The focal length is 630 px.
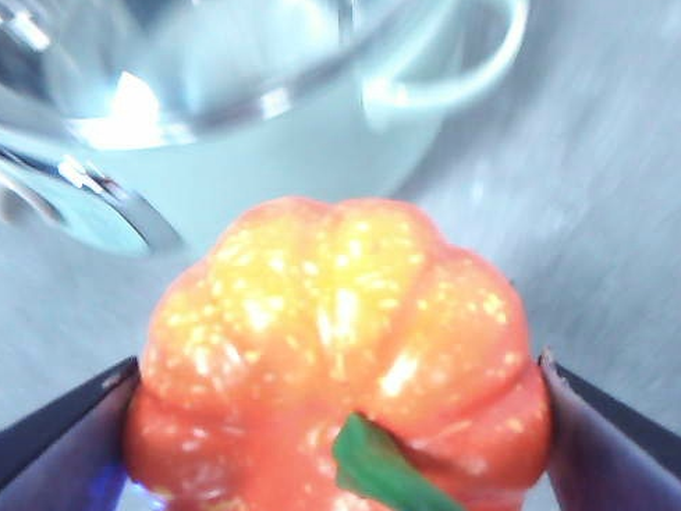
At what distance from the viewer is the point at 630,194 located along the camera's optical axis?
333mm

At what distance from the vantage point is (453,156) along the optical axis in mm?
351

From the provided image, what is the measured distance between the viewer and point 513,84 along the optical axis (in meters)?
0.362

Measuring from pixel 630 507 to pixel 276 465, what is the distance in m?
0.057

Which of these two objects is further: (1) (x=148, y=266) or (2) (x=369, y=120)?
(1) (x=148, y=266)

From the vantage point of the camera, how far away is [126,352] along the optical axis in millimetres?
333

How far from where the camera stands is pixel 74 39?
0.352 meters

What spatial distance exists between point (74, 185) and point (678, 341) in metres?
0.281

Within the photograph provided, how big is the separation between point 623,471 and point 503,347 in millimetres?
27

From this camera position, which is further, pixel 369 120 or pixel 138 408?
pixel 369 120

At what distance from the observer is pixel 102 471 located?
0.115 m

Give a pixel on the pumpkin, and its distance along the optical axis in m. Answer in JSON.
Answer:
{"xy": [334, 387], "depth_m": 0.103}

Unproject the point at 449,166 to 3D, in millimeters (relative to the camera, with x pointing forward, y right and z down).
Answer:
(350, 61, -50)

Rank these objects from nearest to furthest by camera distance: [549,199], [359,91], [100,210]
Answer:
[359,91] < [100,210] < [549,199]

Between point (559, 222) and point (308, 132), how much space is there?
6.46 inches

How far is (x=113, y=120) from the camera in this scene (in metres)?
0.216

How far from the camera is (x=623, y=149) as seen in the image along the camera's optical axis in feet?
1.122

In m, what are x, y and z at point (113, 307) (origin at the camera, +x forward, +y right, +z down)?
(0.342, -0.124, 0.028)
